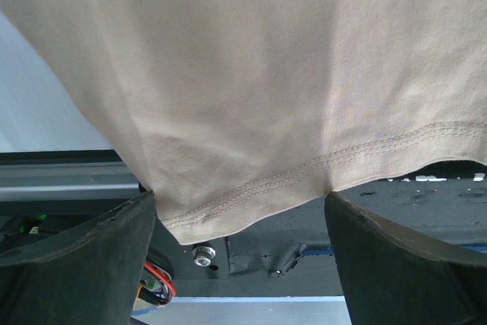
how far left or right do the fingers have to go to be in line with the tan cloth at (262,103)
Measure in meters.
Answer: 0.010 m right.
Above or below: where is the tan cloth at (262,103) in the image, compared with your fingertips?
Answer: In the image, the tan cloth at (262,103) is above the fingertips.
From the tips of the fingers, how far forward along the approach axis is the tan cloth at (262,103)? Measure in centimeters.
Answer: The tan cloth at (262,103): 1.6 cm.
